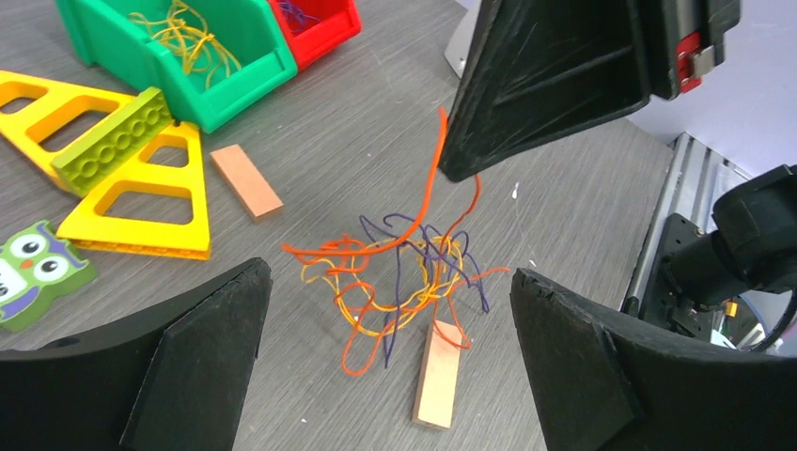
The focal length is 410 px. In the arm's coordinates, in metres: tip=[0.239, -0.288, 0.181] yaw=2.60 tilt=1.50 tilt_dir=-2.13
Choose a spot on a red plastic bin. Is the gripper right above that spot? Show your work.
Red plastic bin: at (327, 32)
Going straight down, the gripper lands at: (328, 390)
Gap right in the image ≈ -0.045 m
Gap up in the image ≈ 0.356 m
Image right, in the arm's axes = (cos(yaw), sin(yaw)) = (cos(2.60), sin(2.60)) = (-0.857, 0.516)
Image up, in the arm's axes = (-sin(yaw), cos(yaw)) = (-0.516, -0.857)
Move = gap right · image right + gap up · image up = -0.045 · (-0.857, 0.516) + 0.356 · (-0.516, -0.857) = (-0.145, -0.328) m
Target = tip + move = (0.239, -0.288) + (-0.145, -0.328) = (0.094, -0.616) m
Distance to move = √((-0.145)² + (-0.328)²) = 0.359 m
Lined up (within 0.02 m)? 0.359 ≥ 0.02, so no
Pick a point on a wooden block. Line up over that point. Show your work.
Wooden block: at (258, 197)
Going straight down, the gripper lands at: (328, 390)
Gap right in the image ≈ -0.075 m
Gap up in the image ≈ 0.143 m
Image right, in the arm's axes = (cos(yaw), sin(yaw)) = (cos(2.60), sin(2.60)) = (-0.857, 0.516)
Image up, in the arm's axes = (-sin(yaw), cos(yaw)) = (-0.516, -0.857)
Move = gap right · image right + gap up · image up = -0.075 · (-0.857, 0.516) + 0.143 · (-0.516, -0.857) = (-0.010, -0.161) m
Target = tip + move = (0.239, -0.288) + (-0.010, -0.161) = (0.229, -0.449) m
Distance to move = √((-0.010)² + (-0.161)²) = 0.161 m
Already lined up (within 0.02 m)? 0.161 ≥ 0.02, so no
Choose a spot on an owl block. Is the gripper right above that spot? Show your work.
Owl block: at (45, 272)
Going straight down, the gripper lands at: (328, 390)
Gap right in the image ≈ -0.188 m
Gap up in the image ≈ 0.053 m
Image right, in the arm's axes = (cos(yaw), sin(yaw)) = (cos(2.60), sin(2.60)) = (-0.857, 0.516)
Image up, in the arm's axes = (-sin(yaw), cos(yaw)) = (-0.516, -0.857)
Move = gap right · image right + gap up · image up = -0.188 · (-0.857, 0.516) + 0.053 · (-0.516, -0.857) = (0.134, -0.142) m
Target = tip + move = (0.239, -0.288) + (0.134, -0.142) = (0.373, -0.430) m
Distance to move = √(0.134² + (-0.142)²) = 0.195 m
Lined up (within 0.02 m)? 0.195 ≥ 0.02, so no
